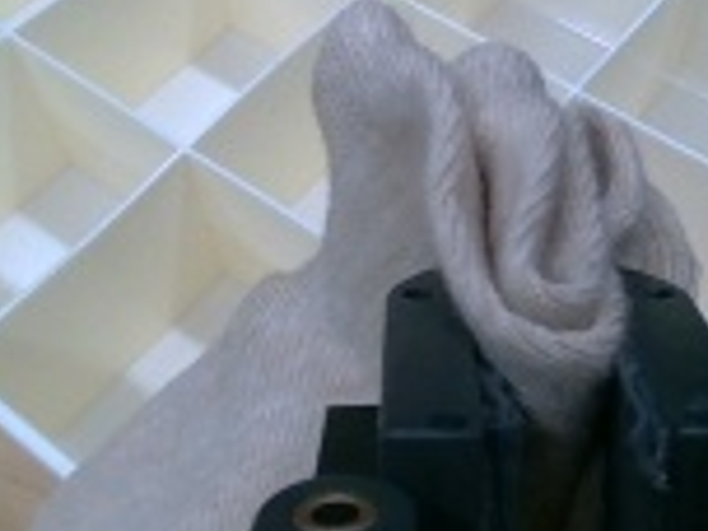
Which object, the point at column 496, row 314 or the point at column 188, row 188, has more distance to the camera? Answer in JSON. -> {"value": "point at column 188, row 188"}
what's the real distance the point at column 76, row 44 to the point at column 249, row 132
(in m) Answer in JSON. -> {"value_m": 0.058}
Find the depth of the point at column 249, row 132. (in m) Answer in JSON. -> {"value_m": 0.236}
